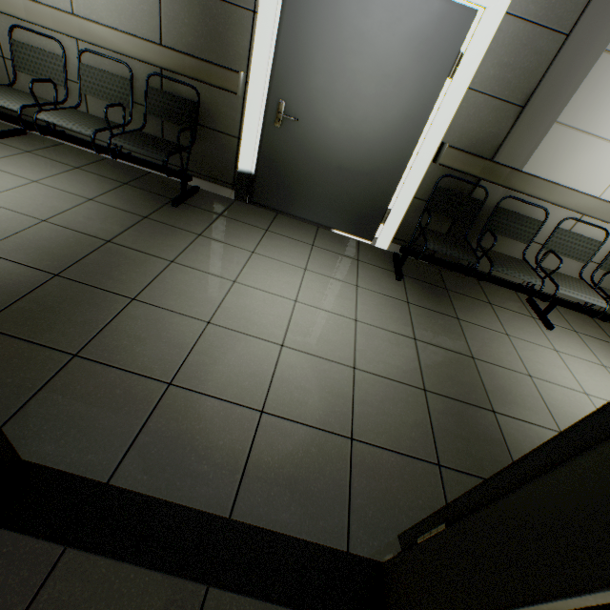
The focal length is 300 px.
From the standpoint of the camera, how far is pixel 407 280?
316cm

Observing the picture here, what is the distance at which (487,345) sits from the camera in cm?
265

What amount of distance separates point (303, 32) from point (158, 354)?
9.28 feet

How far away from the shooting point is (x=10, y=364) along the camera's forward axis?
145 centimetres

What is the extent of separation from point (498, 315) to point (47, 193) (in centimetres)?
434

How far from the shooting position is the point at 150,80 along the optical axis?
9.73 feet

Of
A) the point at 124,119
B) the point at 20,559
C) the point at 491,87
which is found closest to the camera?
the point at 20,559

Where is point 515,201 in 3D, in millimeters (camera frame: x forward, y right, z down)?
(3104, 2139, -1052)

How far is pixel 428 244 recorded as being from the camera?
9.29 feet

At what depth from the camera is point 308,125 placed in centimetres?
297

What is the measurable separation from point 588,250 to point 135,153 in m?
4.99

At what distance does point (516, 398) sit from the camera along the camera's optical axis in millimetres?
2229

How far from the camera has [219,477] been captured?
4.33ft

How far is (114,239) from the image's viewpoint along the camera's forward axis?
237 centimetres

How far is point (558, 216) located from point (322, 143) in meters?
2.52

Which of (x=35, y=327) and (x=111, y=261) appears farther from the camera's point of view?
(x=111, y=261)

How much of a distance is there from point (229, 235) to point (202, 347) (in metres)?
1.40

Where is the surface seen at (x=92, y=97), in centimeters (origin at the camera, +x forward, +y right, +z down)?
(314, -218, -213)

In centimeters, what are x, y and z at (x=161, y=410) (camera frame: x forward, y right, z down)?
(147, -69, 51)

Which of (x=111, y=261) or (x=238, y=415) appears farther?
(x=111, y=261)

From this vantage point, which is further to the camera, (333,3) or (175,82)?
(175,82)

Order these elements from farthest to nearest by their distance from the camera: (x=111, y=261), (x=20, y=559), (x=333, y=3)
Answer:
(x=333, y=3) > (x=111, y=261) > (x=20, y=559)

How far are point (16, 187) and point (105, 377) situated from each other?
221 centimetres
